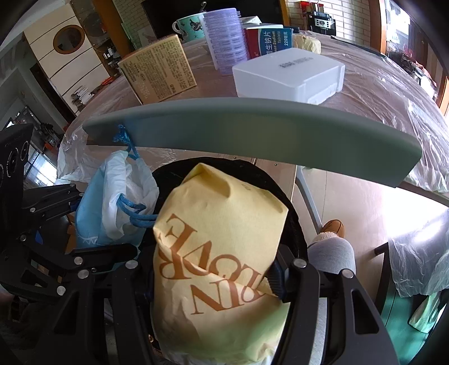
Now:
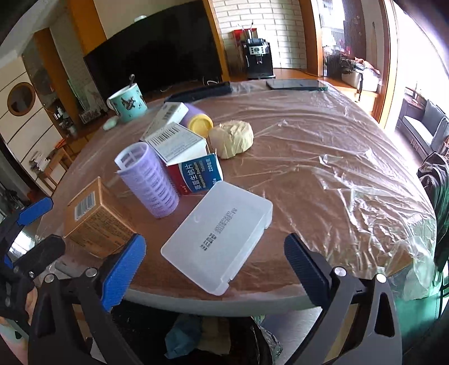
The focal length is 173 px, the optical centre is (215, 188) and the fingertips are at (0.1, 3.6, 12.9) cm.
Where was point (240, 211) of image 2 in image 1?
[316, 60]
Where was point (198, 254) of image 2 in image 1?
[277, 68]
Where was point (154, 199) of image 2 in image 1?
[229, 48]
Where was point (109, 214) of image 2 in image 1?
[180, 48]
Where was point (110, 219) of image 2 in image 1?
[178, 54]
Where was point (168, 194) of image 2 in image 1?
[242, 52]
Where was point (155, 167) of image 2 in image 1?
[237, 22]
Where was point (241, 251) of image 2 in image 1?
[319, 75]
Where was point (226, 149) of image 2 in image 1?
[298, 46]
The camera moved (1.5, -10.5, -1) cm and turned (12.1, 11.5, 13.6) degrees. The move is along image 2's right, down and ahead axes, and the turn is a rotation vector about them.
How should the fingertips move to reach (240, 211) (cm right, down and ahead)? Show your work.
In image 1: (316, 60)
Lens distortion: too large to triangulate
Estimated depth: about 12.6 cm
Right of the camera = (x - centre x) * depth / focal length = (240 - 215) * 12.6 / 173 = 1.8 cm
Down from the camera = (y - centre y) * depth / focal length = (211 - 188) * 12.6 / 173 = 1.7 cm
Offset = (right, down, depth) - fingertips = (1.8, 1.7, 12.6) - (0.1, 3.6, 12.9) = (1.7, -1.9, -0.3) cm
Between the fingers? no
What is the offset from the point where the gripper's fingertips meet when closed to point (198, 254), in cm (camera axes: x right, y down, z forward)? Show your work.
In image 1: (277, 68)
Lens distortion: too large to triangulate
Estimated depth: about 11.3 cm
Right of the camera: about -1.2 cm
Down from the camera: about 4.5 cm
Offset = (right, down, depth) - fingertips = (-1.2, 4.5, 11.3) - (0.1, 3.6, 12.9) = (-1.3, 0.9, -1.6) cm
Between the fingers? yes
